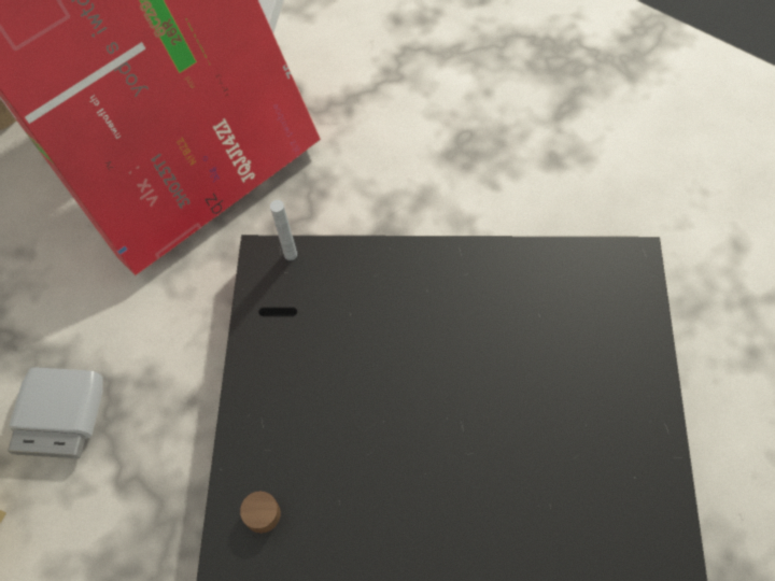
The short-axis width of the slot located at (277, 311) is 4 mm.
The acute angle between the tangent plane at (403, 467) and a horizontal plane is 0 degrees.
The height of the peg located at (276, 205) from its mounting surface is 36 mm.
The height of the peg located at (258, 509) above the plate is 7 mm.
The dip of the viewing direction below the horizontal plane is 62 degrees.
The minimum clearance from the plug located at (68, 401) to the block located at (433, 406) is 52 mm.
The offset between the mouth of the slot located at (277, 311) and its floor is 6 mm.
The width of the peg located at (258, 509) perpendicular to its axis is 13 mm.
